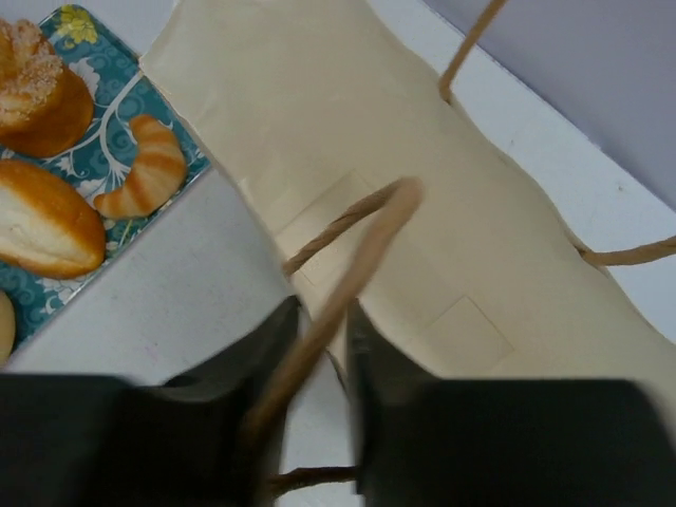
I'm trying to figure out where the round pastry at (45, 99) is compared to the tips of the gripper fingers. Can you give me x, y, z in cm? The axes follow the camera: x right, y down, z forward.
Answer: [-27.1, -16.8, 23.8]
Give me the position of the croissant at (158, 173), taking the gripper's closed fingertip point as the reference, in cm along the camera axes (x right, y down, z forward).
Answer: [-17.4, -10.3, 26.3]
